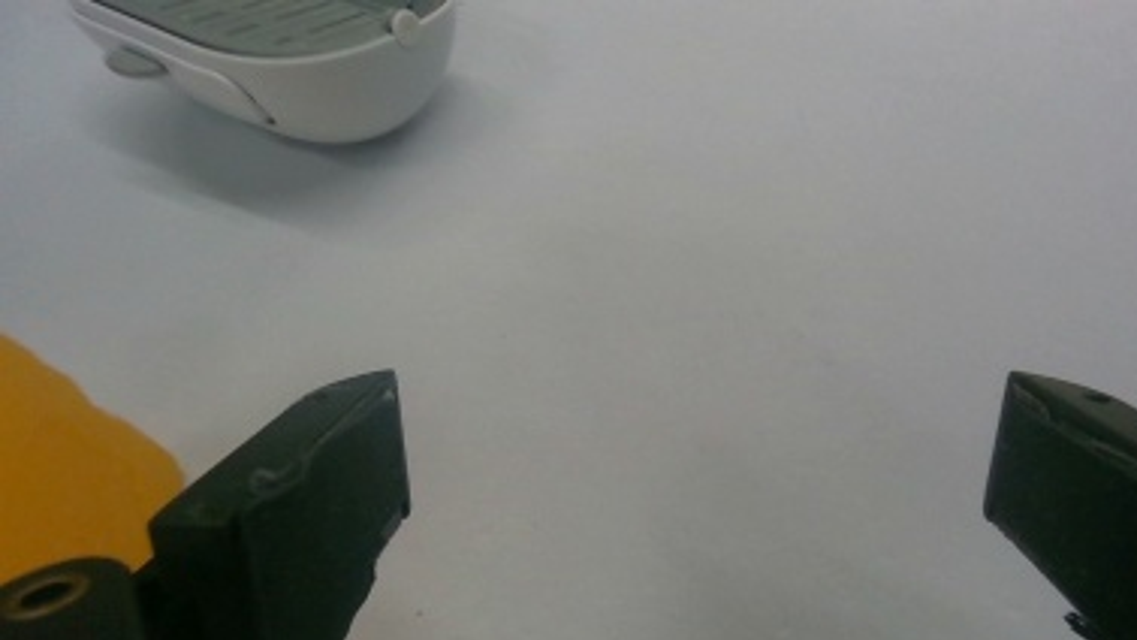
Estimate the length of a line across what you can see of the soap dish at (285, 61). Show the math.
True size: about 9.7 cm
Opposite edges: (119, 72), (441, 72)
Size in the image = 441 - 119 = 322 px
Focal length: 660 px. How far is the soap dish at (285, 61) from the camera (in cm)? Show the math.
Depth = focal length * true size / size in the image = 660 * 9.7 / 322 = 19.9 cm
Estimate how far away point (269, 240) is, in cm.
21.5
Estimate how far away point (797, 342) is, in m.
0.191
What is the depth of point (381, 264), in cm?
20.9
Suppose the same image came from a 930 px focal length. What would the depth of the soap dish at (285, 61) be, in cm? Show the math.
Depth = focal length * true size / size in the image = 930 * 9.7 / 322 = 28.0 cm
